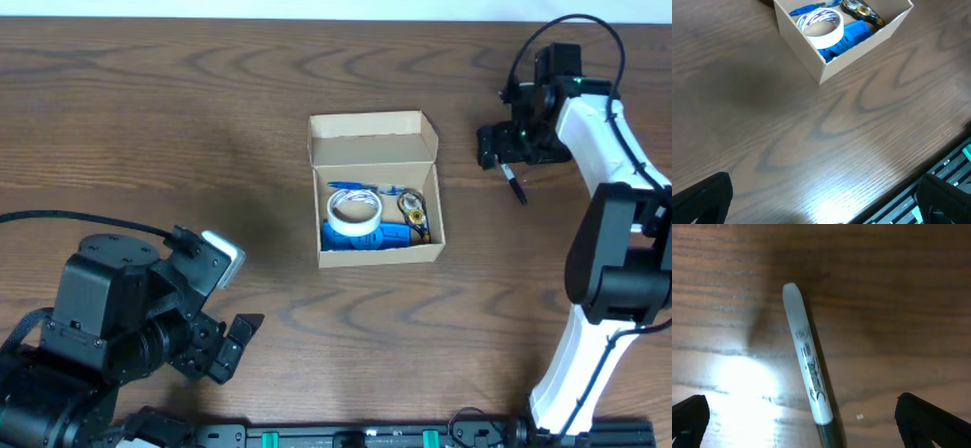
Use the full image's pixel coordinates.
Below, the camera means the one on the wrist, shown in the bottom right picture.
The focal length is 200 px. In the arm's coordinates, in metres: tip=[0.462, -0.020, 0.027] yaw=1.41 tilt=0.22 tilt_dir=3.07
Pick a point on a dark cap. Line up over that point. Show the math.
Dark cap: at (831, 435)
Going straight down, the gripper lands at: (800, 379)
Error right in the image ≈ 0.021 m
Error up in the image ≈ -0.040 m
Image right, in the arm's axes = (cos(yaw), sin(yaw)) = (cos(1.41), sin(1.41)) = (0.160, 0.987)
Image up, in the arm's axes = (-sin(yaw), cos(yaw)) = (-0.987, 0.160)
Move = error right × image right + error up × image up = 0.021 × (0.160, 0.987) + (-0.040) × (-0.987, 0.160) = (0.043, 0.014) m
New position = tip + move = (0.462, -0.020) + (0.043, 0.014) = (0.505, -0.006) m
Distance to move = √(0.043² + 0.014²) = 0.045 m
Already lined up (within 0.02 m)? 0.045 ≥ 0.02, so no
